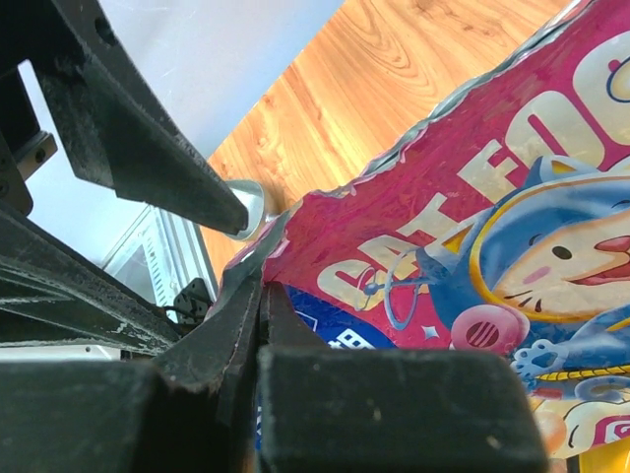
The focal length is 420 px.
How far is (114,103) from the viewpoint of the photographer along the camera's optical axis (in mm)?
137

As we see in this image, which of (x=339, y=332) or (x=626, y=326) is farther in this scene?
(x=626, y=326)

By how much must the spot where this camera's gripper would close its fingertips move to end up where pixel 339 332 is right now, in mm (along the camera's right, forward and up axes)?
(27, 8, -18)

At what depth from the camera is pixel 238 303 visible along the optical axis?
0.11 metres

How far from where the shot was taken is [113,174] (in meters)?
0.16

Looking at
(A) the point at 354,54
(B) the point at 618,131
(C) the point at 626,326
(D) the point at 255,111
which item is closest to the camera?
(B) the point at 618,131

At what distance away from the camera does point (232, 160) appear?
0.64 m

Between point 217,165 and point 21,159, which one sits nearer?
point 21,159

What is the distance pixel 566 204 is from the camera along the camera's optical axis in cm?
14.0

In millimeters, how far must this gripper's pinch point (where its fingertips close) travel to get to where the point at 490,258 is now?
80

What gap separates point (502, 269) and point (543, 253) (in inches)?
0.56

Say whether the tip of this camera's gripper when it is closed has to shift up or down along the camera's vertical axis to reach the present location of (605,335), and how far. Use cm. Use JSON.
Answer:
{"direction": "down", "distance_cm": 2.4}

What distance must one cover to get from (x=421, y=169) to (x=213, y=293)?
52.0cm

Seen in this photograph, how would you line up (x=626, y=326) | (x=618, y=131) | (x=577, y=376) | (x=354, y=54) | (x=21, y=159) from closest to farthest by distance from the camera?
1. (x=618, y=131)
2. (x=21, y=159)
3. (x=626, y=326)
4. (x=577, y=376)
5. (x=354, y=54)

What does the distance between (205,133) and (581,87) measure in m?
0.62

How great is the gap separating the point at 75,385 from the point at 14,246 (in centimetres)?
8.6

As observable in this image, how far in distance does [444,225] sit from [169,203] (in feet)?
0.34

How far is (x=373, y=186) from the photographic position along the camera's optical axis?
0.427 ft

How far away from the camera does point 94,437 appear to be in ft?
0.10

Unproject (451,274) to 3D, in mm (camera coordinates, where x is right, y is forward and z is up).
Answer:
(48, 155, -13)

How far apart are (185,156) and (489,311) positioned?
130mm

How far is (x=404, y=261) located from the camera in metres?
0.15

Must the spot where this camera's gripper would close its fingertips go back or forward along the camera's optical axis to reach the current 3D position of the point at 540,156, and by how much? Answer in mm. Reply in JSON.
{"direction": "back", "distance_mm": 19}

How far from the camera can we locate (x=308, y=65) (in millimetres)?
579

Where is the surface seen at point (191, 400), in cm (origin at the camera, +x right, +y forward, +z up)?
(-1.3, 4.3, -1.7)

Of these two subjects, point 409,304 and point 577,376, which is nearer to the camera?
point 409,304

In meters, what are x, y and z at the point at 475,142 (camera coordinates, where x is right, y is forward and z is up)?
(0.046, 0.126, 0.027)
